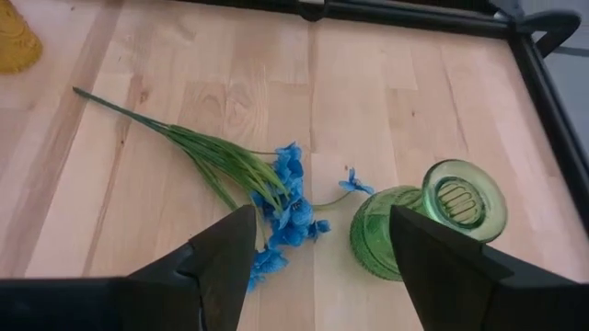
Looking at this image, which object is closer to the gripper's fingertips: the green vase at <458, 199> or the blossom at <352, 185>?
the green vase
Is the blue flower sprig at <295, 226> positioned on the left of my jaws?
yes
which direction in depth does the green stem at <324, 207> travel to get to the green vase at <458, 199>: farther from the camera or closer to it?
closer
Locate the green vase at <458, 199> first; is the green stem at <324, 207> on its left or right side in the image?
left
